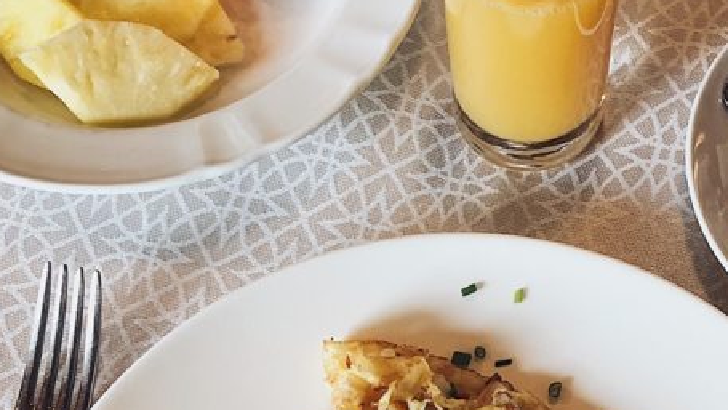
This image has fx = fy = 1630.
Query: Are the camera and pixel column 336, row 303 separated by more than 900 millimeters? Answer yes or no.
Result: no
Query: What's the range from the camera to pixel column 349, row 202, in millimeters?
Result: 546
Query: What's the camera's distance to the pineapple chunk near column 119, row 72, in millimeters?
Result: 531
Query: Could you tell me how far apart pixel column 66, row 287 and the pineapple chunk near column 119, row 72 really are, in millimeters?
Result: 72
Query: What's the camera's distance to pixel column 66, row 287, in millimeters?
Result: 521
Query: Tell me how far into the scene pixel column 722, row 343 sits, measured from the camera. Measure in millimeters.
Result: 485
